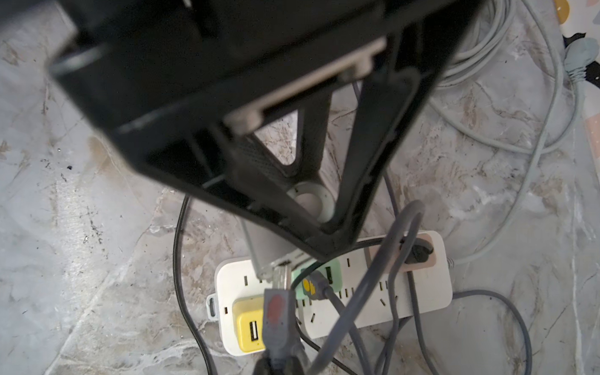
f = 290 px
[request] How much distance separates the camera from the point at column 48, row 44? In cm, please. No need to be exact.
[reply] 25 cm.
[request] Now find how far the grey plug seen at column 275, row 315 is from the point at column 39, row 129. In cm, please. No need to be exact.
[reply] 28 cm.
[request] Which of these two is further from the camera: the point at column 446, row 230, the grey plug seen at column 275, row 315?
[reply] The point at column 446, row 230.
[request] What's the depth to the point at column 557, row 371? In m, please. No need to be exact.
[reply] 0.35 m.
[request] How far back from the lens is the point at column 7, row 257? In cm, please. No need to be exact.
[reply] 21 cm.
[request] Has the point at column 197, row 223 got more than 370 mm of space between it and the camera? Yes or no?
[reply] No.
